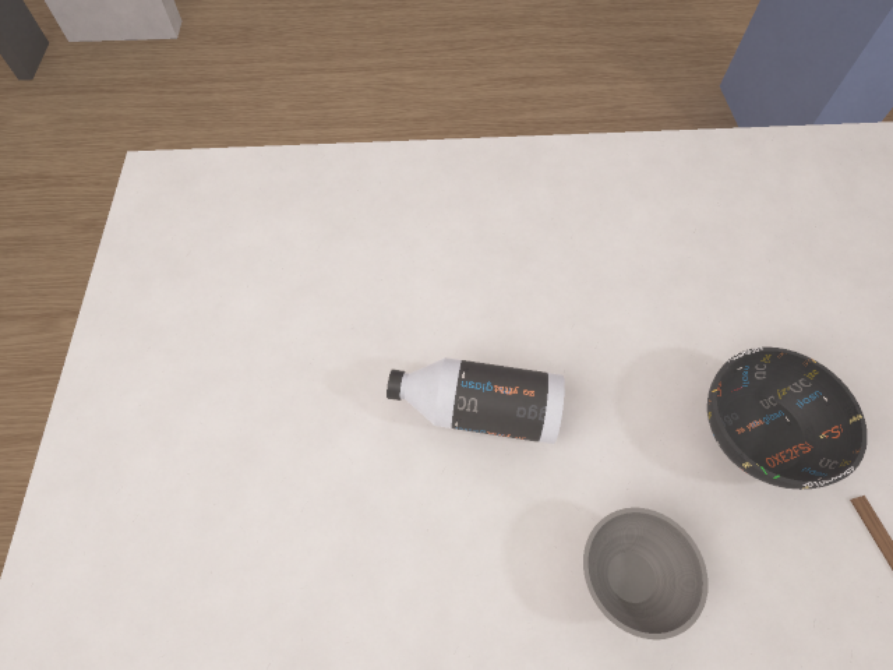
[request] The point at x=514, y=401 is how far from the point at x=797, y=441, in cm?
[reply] 30
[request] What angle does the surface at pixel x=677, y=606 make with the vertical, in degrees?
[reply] 34
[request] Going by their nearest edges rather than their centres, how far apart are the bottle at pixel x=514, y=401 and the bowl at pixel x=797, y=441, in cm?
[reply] 14
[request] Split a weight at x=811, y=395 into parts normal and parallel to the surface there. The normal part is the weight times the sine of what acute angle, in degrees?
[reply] 30
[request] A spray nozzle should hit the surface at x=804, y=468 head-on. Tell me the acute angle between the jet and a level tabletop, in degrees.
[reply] 43
